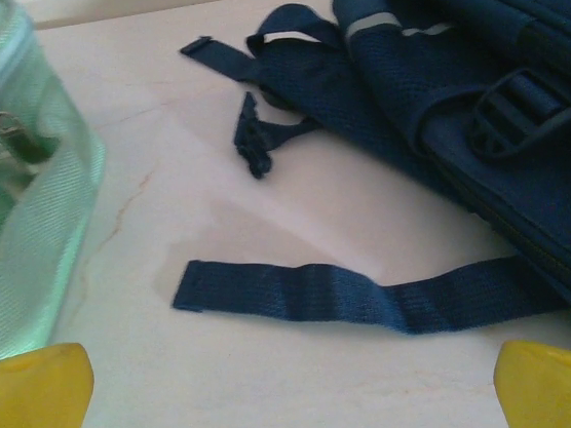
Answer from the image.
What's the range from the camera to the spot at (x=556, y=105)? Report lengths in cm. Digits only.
15.1
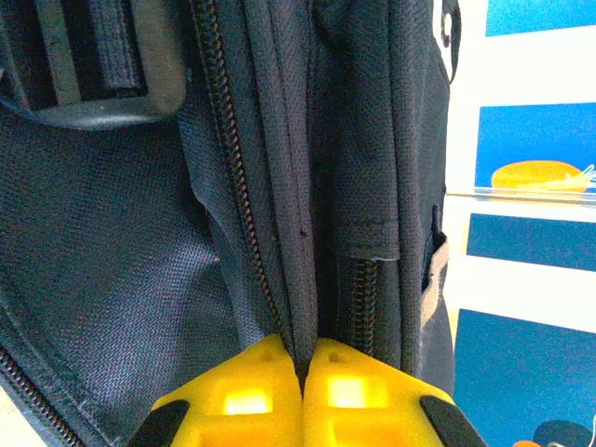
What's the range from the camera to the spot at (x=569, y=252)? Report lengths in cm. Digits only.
68.4
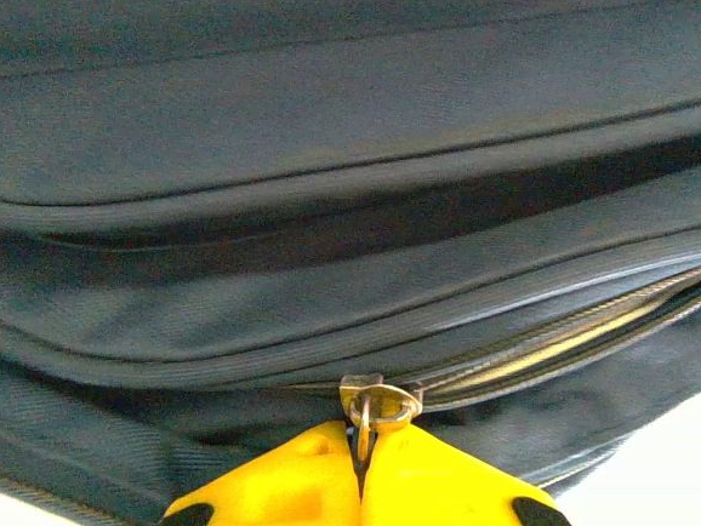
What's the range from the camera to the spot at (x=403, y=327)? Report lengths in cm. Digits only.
8.7
